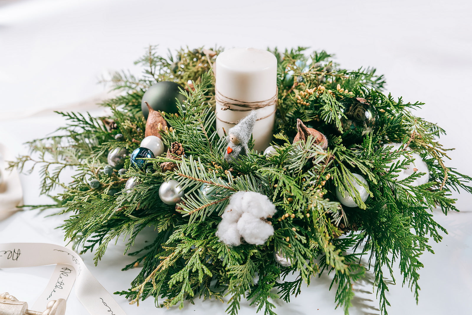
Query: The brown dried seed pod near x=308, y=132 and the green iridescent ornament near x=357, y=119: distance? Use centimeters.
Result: 6.8cm
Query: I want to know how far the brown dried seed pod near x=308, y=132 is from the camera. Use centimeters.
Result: 52.5cm
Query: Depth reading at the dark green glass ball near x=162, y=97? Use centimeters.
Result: 62.6cm
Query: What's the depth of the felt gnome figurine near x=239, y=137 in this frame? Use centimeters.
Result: 53.4cm
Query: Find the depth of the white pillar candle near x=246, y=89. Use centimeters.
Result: 54.9cm
